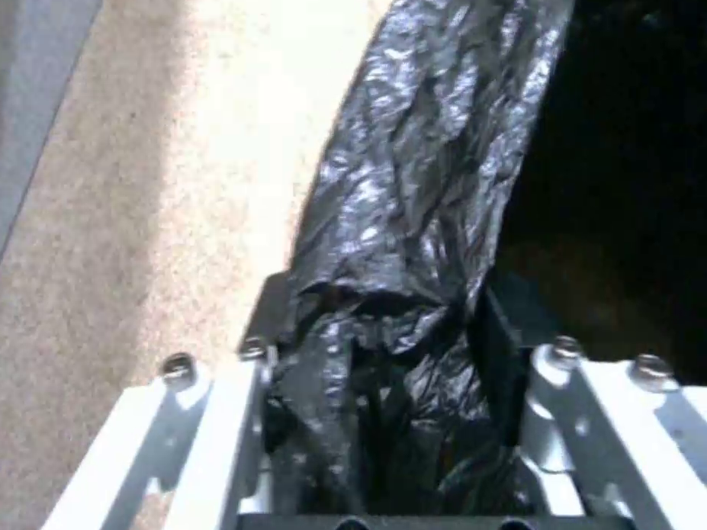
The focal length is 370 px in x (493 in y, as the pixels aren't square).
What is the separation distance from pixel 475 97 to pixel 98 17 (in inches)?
18.58

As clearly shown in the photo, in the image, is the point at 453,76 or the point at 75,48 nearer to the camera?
the point at 453,76

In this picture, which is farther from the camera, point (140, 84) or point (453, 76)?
point (140, 84)

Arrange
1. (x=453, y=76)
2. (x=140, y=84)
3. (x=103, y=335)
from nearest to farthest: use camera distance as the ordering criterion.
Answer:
(x=453, y=76)
(x=103, y=335)
(x=140, y=84)

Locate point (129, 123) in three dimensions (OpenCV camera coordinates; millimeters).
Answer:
(-234, -111, 392)

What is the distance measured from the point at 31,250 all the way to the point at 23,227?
0.068ft

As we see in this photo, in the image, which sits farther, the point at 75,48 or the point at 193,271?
the point at 75,48

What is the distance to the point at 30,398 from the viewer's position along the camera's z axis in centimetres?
33.7

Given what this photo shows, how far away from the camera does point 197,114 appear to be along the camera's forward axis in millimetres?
395

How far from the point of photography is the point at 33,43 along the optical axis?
1.191 ft

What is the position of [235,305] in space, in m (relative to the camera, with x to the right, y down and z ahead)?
(-0.112, 0.029, 0.357)

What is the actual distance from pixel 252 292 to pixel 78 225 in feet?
0.60

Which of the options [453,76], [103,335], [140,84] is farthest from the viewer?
[140,84]

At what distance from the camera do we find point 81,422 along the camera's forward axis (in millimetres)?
333

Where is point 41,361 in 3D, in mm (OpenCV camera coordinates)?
(-286, 67, 343)

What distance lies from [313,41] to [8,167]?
31.2 cm

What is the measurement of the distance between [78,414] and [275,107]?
0.29m

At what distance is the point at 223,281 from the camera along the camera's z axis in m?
0.36

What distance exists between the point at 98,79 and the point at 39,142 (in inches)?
2.99

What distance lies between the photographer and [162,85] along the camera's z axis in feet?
1.31

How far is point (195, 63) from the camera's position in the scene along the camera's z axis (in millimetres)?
407

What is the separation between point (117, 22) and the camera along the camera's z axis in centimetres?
41.6

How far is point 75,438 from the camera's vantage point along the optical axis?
33.0 centimetres
